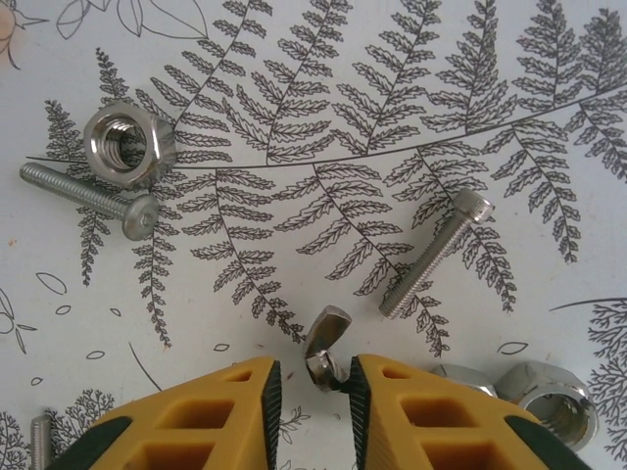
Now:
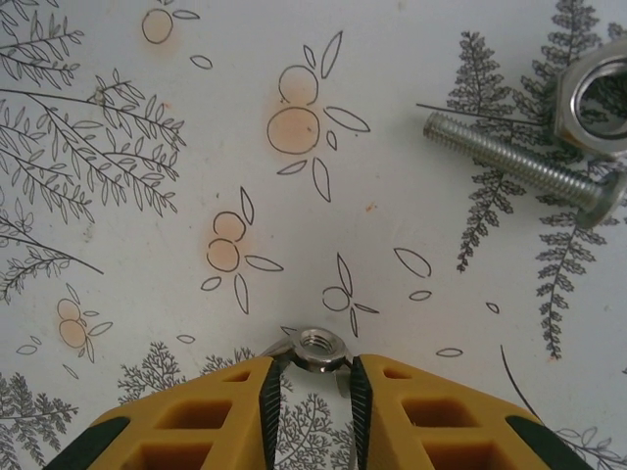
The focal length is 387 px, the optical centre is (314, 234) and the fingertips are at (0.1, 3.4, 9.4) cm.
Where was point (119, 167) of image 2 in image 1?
out of view
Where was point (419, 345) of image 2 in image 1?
[72, 352]
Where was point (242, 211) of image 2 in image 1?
out of view
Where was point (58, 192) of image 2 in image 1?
out of view
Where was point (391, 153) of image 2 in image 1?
[16, 196]
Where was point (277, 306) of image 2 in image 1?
out of view
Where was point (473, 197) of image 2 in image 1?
[81, 225]
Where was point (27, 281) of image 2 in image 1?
out of view
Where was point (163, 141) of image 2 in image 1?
out of view
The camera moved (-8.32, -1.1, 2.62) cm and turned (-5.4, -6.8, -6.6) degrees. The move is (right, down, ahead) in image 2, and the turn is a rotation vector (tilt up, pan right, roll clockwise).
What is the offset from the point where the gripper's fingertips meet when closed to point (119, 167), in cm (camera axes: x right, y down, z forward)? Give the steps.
Same point in image 1: out of view, so can't triangulate
Depth by eye ≈ 10.4 cm
Right of the camera = (x − centre x) × depth / focal length = (119 − 314) × 10.4 / 387 = -5.2 cm
Down from the camera = (y − centre y) × depth / focal length = (167 − 234) × 10.4 / 387 = -1.8 cm
From the fingertips = (right, down, depth) − fingertips = (-5.2, -1.8, 10.4) − (0.1, 3.4, 9.4) = (-5.3, -5.2, 1.0) cm
If I closed now, would that point be between the fingertips? no
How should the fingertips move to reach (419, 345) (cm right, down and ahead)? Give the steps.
Same point in image 1: (72, 352)
Lens distortion: small
With the camera's turn undone = (72, 352) rotated by (5.4, 6.8, 6.6) degrees = (127, 284)
Shift in x = 127 − 419 = -292 px
Pixels from centre = 127 − 314 = -187 px
Depth = (focal length × move right − pixels from centre × move ahead) / shift = (387 × (-8.32) − (-187) × 2.62) / (-292) = (-3219.84 − (-489.94)) / (-292) = -2729.9 / (-292) = 9.3 cm
Right of the camera = (x − centre x) × depth / focal length = (419 − 314) × 9.3 / 387 = 2.5 cm
Down from the camera = (y − centre y) × depth / focal length = (345 − 234) × 9.3 / 387 = 2.7 cm
From the fingertips = (right, down, depth) − fingertips = (2.5, 2.7, 9.3) − (0.1, 3.4, 9.4) = (2.4, -0.7, -0.1) cm
If I closed now, would that point be between the fingertips? maybe
